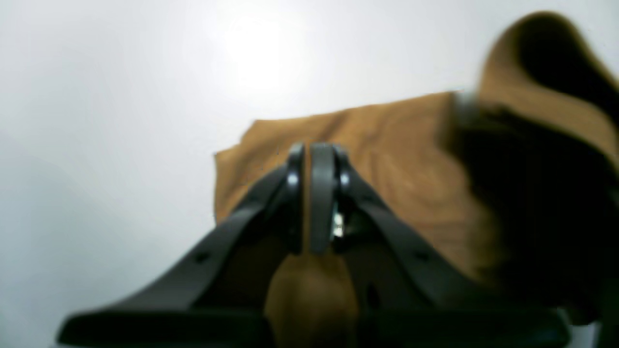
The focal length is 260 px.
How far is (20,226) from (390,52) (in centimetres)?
26.8

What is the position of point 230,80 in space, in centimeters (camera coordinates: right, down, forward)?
(-5.4, -6.1, 16.7)

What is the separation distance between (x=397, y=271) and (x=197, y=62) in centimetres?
16.7

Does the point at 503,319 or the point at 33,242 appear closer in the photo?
the point at 503,319

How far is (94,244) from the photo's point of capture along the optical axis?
0.17 metres

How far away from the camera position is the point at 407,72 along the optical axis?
0.18 m

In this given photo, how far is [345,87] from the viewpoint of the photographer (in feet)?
0.57

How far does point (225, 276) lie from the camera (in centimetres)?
6.2

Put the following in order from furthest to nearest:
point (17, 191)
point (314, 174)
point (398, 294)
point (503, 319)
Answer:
point (17, 191) → point (314, 174) → point (398, 294) → point (503, 319)

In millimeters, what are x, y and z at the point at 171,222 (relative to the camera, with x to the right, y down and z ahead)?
(-96, 30, 176)

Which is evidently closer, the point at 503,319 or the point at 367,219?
the point at 503,319

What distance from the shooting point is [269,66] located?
0.17 meters

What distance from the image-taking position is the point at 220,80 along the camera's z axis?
0.548ft

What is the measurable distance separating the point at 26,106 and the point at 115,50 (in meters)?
0.07

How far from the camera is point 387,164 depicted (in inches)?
6.62

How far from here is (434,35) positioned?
176mm

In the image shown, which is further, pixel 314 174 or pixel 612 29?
pixel 612 29

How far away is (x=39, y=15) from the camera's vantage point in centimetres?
15.3

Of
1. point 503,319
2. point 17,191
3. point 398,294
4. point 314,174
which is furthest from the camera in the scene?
point 17,191

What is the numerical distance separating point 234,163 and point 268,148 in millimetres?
24

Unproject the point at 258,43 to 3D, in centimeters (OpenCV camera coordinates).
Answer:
(-3.5, -8.4, 16.6)

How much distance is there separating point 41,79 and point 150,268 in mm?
136

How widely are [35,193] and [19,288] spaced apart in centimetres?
6.7
